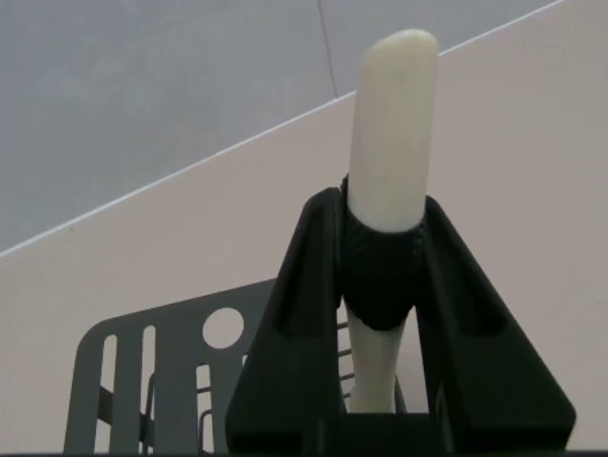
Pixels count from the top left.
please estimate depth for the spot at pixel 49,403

About 43.0cm.

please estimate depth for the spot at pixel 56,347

About 47.4cm.

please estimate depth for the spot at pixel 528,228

About 43.9cm.

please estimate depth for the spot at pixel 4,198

About 55.2cm.

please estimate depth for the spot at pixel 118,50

About 50.9cm.

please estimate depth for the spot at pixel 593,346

About 35.4cm.

